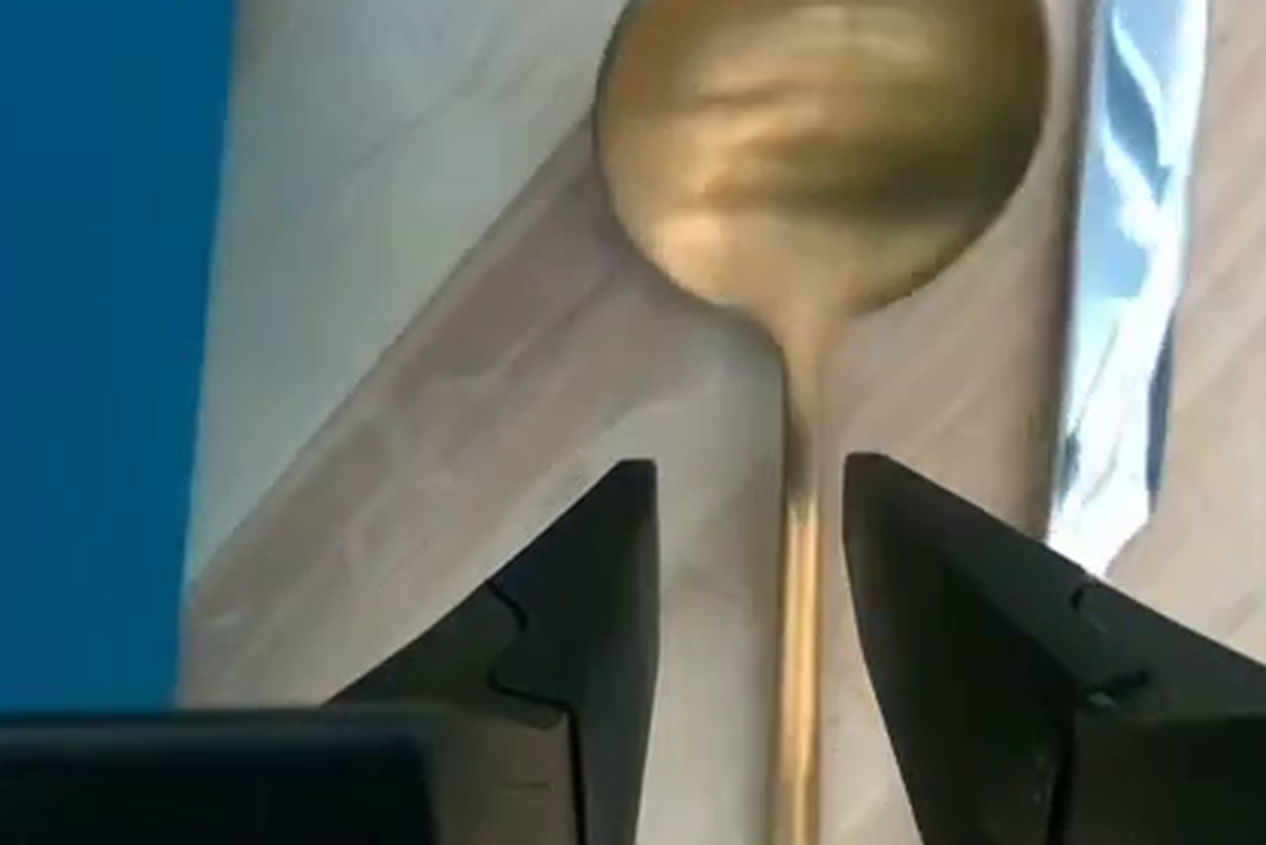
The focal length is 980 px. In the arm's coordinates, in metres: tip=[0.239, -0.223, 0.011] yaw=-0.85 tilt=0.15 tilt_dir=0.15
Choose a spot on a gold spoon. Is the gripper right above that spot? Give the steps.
Gold spoon: at (825, 80)
Spot straight below the gripper: (727, 453)
Gap right in the image: about 0.010 m
Gap up in the image: about 0.045 m
Image right, in the arm's axes = (cos(yaw), sin(yaw)) = (cos(-0.85), sin(-0.85)) = (0.660, -0.751)
Image up, in the arm's axes = (-sin(yaw), cos(yaw)) = (0.751, 0.660)
Move = gap right * image right + gap up * image up = 0.010 * (0.660, -0.751) + 0.045 * (0.751, 0.660) = (0.040, 0.022) m
Goal = tip + move = (0.239, -0.223) + (0.040, 0.022) = (0.279, -0.201) m
Length of the move = sqrt(0.040^2 + 0.022^2) = 0.046 m
Lined up (within 0.02 m)? 0.046 >= 0.02, so no
